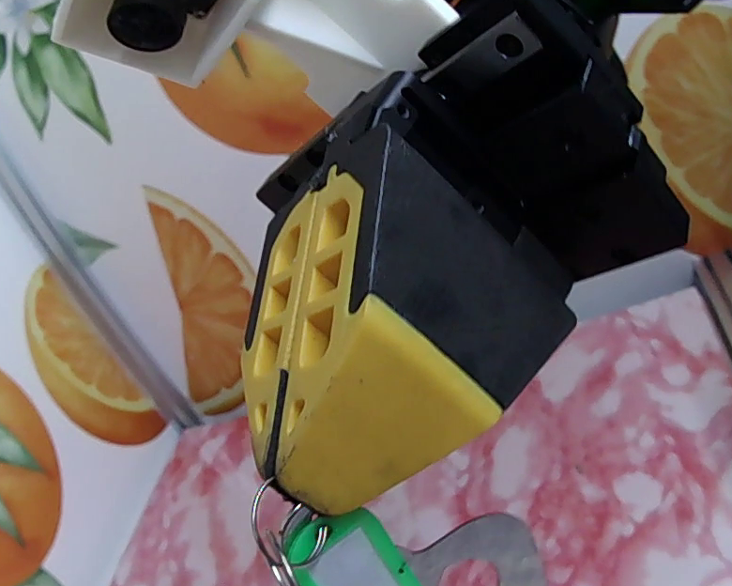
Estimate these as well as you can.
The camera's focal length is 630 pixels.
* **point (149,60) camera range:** 5.2 in
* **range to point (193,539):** 26.2 in
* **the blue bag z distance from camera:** not visible
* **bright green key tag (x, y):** (354,583)
